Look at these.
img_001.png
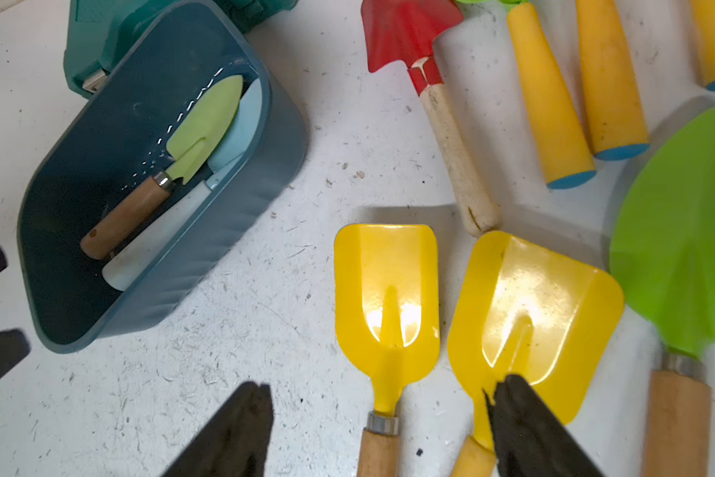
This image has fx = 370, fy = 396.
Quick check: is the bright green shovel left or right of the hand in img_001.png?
right
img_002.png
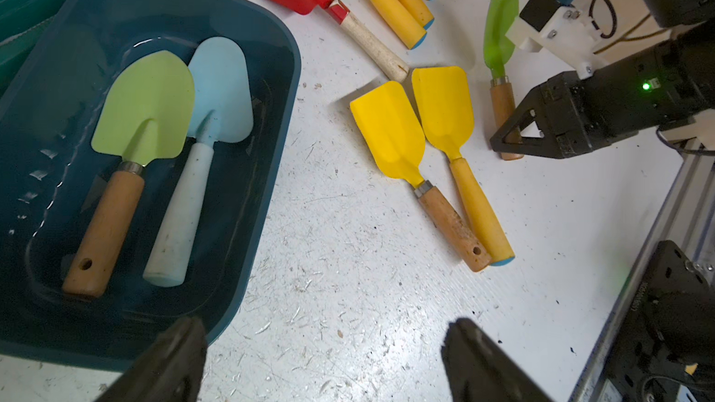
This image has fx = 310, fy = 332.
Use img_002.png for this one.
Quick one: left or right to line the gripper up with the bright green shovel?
right
